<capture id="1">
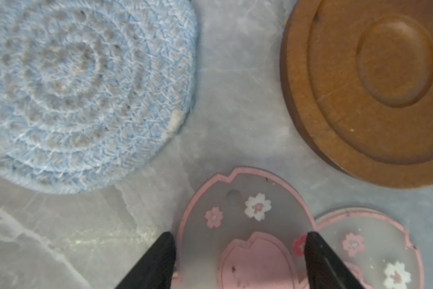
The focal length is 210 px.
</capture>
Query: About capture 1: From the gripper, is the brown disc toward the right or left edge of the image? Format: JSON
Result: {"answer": "right"}
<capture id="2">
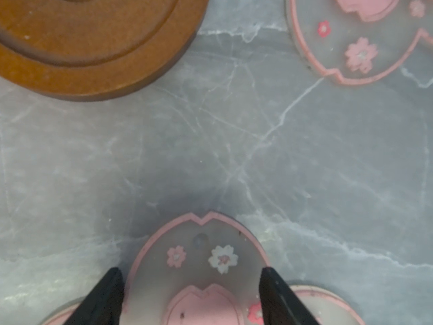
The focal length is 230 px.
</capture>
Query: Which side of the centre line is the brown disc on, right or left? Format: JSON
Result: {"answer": "left"}
